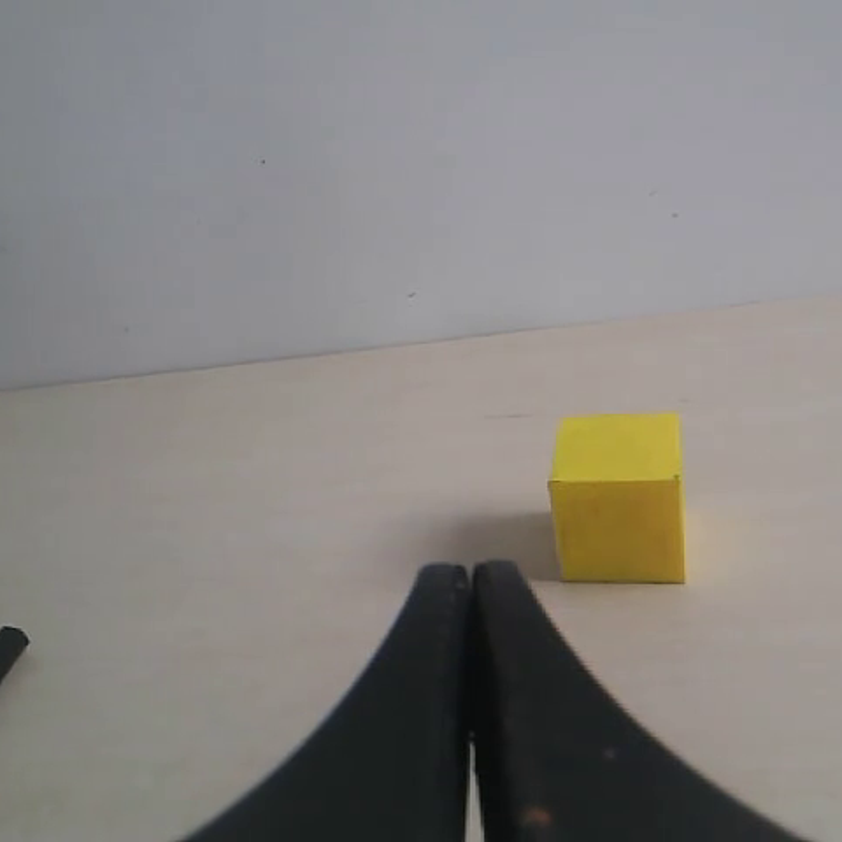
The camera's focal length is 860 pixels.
Can you confirm whether the yellow cube at pixel (614, 486) is narrower than 30 mm?
No.
Horizontal centring check: should the yellow cube at pixel (614, 486) move left or right, with the camera held still?
Left.
